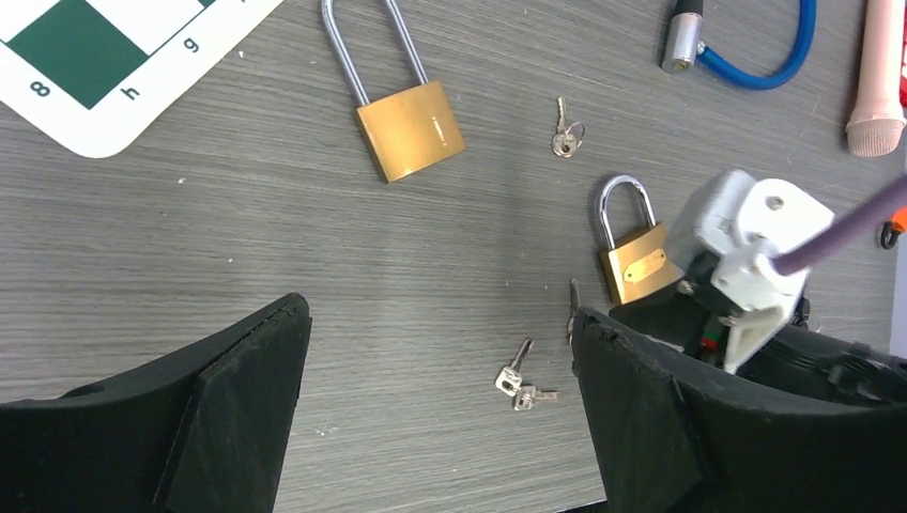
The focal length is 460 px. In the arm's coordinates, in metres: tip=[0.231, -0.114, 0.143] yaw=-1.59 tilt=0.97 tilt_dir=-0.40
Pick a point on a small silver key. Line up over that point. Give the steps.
Small silver key: at (531, 395)
Going straight down, the gripper lands at: (337, 289)
Offset right in the image ≈ 0.139 m
Offset up in the image ≈ -0.082 m
Image right, in the arm's axes = (cos(yaw), sin(yaw)) = (cos(-1.59), sin(-1.59)) = (-0.019, -1.000)
Image up, in the arm's axes = (-sin(yaw), cos(yaw)) = (1.000, -0.019)
Move = offset right * image right + offset up * image up = 0.139 * (-0.019, -1.000) + (-0.082) * (1.000, -0.019) = (-0.085, -0.137) m
Goal = tip + move = (0.231, -0.114) + (-0.085, -0.137) = (0.146, -0.251) m
Length of the move = sqrt((-0.085)^2 + (-0.137)^2) = 0.161 m
Lined up before the move (within 0.02 m)? 0.161 >= 0.02, so no
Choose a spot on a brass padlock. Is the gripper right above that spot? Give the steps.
Brass padlock: at (641, 271)
Going straight down, the gripper lands at: (337, 289)
Offset right in the image ≈ 0.233 m
Offset up in the image ≈ 0.005 m
Image right, in the arm's axes = (cos(yaw), sin(yaw)) = (cos(-1.59), sin(-1.59)) = (-0.019, -1.000)
Image up, in the arm's axes = (-sin(yaw), cos(yaw)) = (1.000, -0.019)
Move = offset right * image right + offset up * image up = 0.233 * (-0.019, -1.000) + 0.005 * (1.000, -0.019) = (0.001, -0.233) m
Goal = tip + move = (0.231, -0.114) + (0.001, -0.233) = (0.232, -0.347) m
Length of the move = sqrt(0.001^2 + (-0.233)^2) = 0.233 m
Lined up (within 0.02 m)? 0.233 >= 0.02, so no
